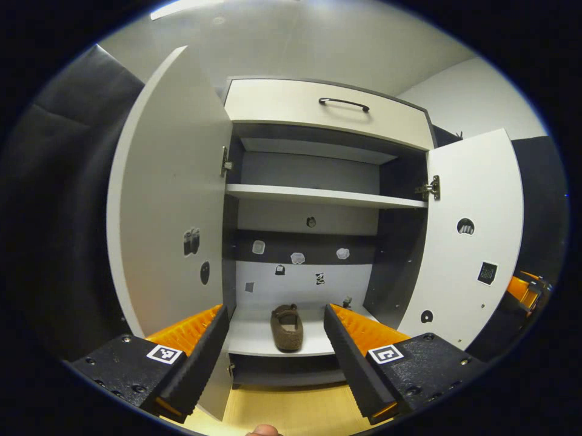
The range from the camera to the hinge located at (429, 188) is 37.2 centimeters.
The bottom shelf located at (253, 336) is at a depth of 45.9 centimeters.
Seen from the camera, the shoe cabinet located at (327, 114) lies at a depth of 34.5 centimeters.
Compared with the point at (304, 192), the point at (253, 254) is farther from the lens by 26.2 centimeters.
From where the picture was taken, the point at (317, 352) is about 38.8 centimeters away.
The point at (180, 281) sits 17.0 centimeters from the camera.
